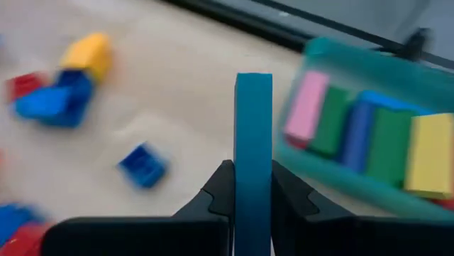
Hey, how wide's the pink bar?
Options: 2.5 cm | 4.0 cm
2.5 cm
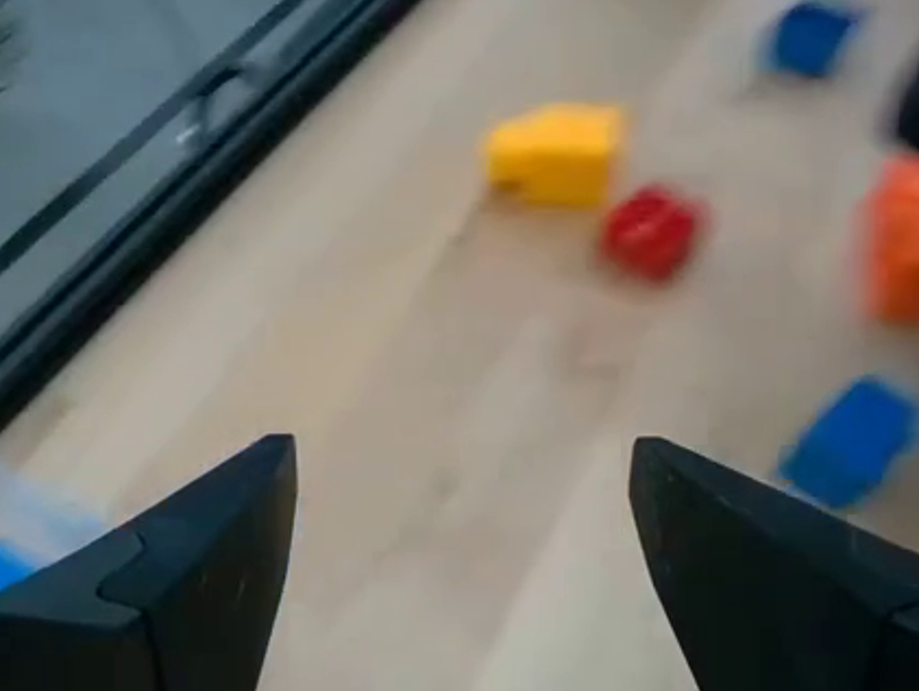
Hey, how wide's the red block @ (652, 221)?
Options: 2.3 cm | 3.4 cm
3.4 cm
